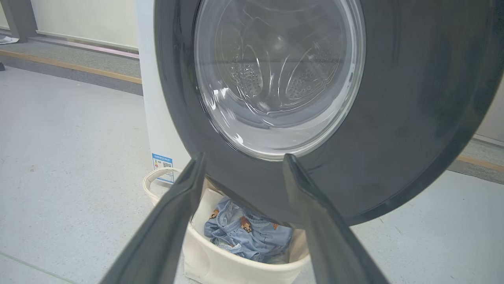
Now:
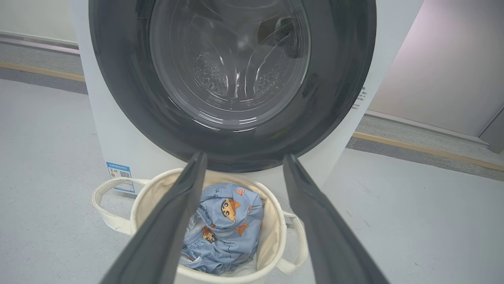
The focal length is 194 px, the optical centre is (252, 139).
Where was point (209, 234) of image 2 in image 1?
[246, 224]
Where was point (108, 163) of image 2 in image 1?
[153, 154]
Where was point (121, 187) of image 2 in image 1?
[162, 178]
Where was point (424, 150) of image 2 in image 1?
[465, 157]
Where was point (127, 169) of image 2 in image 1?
[170, 160]
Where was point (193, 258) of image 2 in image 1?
[232, 245]
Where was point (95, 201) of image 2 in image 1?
[146, 187]
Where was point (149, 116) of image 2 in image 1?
[195, 112]
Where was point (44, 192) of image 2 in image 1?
[94, 178]
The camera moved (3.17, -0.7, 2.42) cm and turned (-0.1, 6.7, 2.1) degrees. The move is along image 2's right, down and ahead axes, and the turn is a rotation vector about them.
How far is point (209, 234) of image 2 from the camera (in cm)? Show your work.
Same point in image 1: (246, 224)
Lens distortion: small
Corrected for the turn = (246, 224) rotated by (0.1, -6.7, -2.1) degrees = (226, 225)
Parallax in x = 226 - 209 = 17 px
Pixels from centre = 226 - 252 = -26 px
Depth = (focal length * move right - pixels from centre * move ahead) / parallax = (194 * 3.17 - (-26) * 2.42) / 17 = (614.98 - (-62.92)) / 17 = 677.9 / 17 = 39.9 cm
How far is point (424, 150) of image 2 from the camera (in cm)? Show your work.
Same point in image 1: (465, 157)
Lens distortion: too large to triangulate
Estimated depth ≈ 113.3 cm
